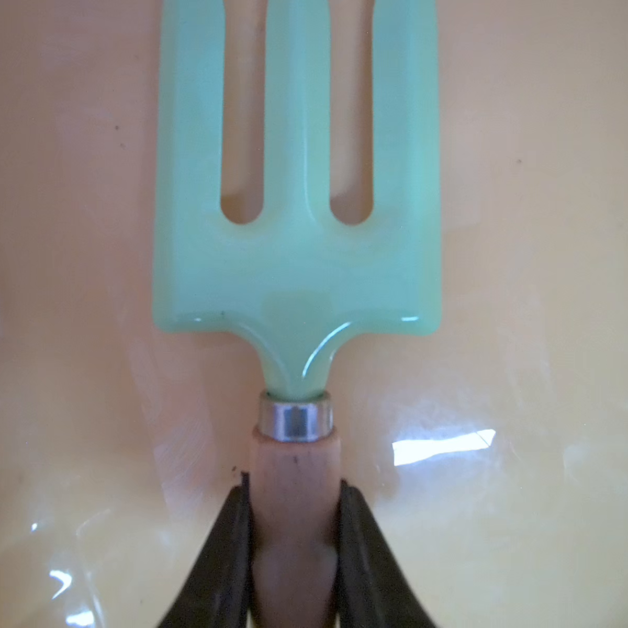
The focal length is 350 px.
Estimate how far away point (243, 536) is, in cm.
7.6
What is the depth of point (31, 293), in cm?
10.4
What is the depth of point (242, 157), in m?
0.095
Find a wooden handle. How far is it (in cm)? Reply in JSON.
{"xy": [294, 469], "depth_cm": 7.9}
